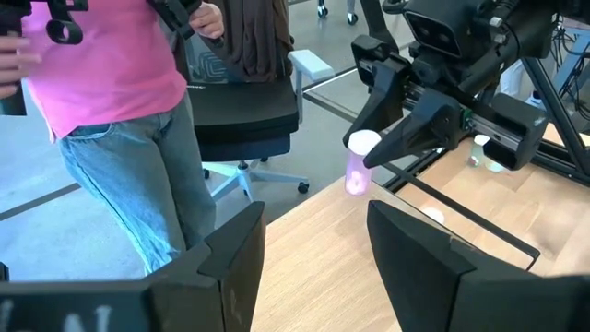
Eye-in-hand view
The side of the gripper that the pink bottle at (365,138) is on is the right.
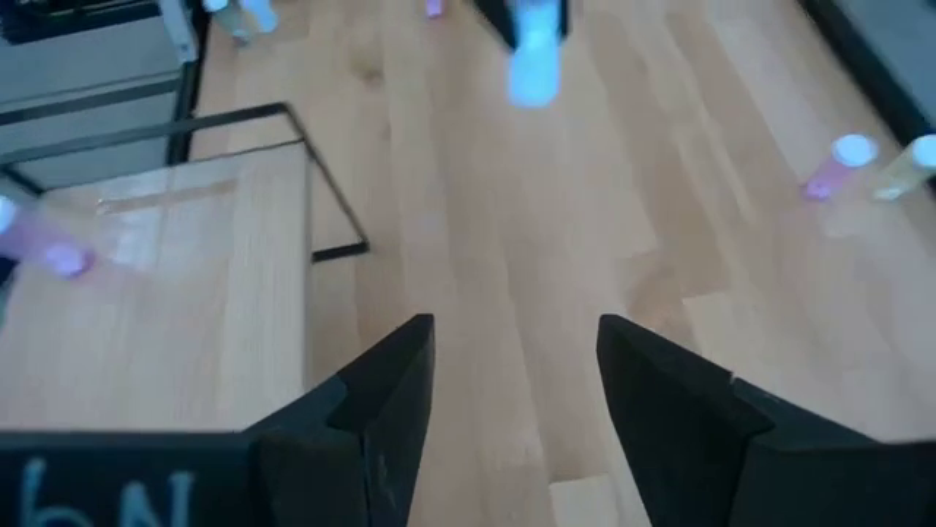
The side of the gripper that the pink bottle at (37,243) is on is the left.
